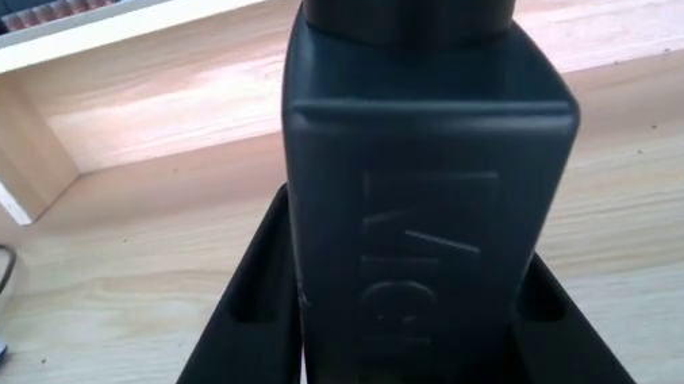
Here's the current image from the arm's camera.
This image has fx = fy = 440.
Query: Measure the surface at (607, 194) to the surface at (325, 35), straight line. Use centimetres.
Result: approx 32 cm
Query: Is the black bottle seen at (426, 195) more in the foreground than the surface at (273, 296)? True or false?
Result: true
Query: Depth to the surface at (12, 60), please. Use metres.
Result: About 0.40 m.
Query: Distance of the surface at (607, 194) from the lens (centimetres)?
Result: The surface at (607, 194) sits about 31 cm away.
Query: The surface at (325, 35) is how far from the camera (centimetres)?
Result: Roughly 6 cm.
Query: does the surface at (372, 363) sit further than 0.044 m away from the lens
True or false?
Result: true
